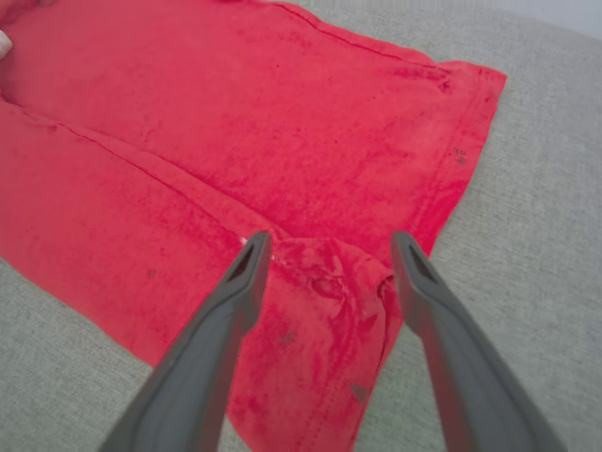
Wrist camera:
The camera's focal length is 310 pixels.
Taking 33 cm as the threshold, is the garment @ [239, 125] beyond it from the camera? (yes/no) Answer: No
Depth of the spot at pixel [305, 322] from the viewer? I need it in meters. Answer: About 0.14 m
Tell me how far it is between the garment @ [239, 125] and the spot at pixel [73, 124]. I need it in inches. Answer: About 4 in
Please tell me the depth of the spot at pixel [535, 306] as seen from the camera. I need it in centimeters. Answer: About 14 cm
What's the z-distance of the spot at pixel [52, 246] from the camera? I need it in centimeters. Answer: About 17 cm
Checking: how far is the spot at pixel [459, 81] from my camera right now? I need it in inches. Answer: About 8 in
